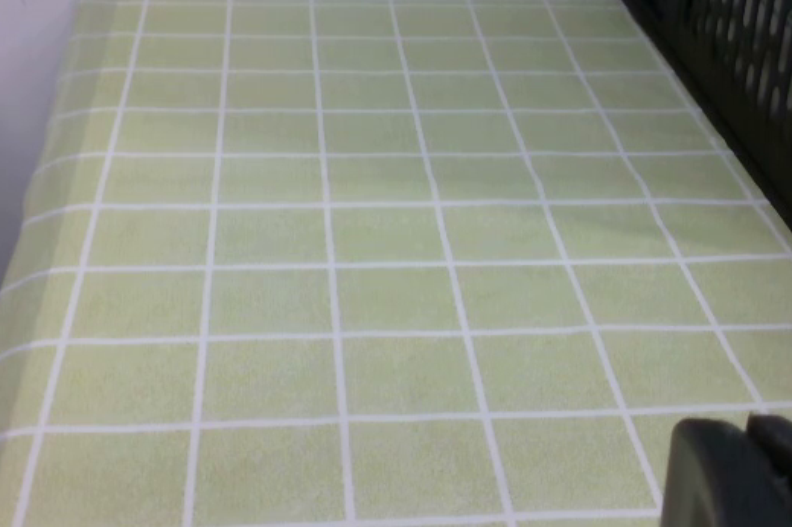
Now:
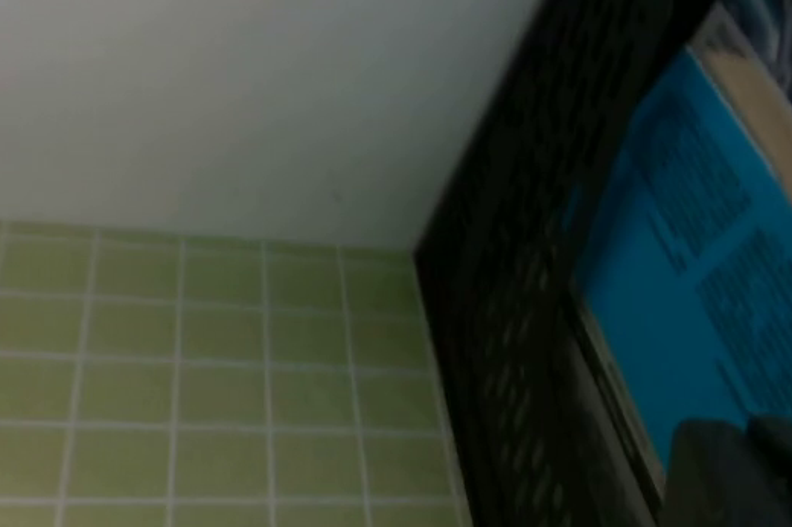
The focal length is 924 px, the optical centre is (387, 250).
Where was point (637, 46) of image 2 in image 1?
out of view
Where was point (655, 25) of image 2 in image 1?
out of view
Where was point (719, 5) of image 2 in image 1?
out of view
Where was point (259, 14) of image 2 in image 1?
out of view
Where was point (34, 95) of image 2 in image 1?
out of view
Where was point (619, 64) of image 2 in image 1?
out of view
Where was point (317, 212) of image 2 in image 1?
out of view
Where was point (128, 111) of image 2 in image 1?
out of view
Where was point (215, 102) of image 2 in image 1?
out of view
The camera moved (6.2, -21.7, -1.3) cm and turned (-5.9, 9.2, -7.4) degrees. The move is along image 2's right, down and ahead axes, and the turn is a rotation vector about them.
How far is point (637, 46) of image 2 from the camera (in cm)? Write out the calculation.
Match in image 1: out of view, so can't triangulate
Depth: about 38.1 cm
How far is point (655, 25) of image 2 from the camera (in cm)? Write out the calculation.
Match in image 1: out of view, so can't triangulate
Depth: about 37.1 cm
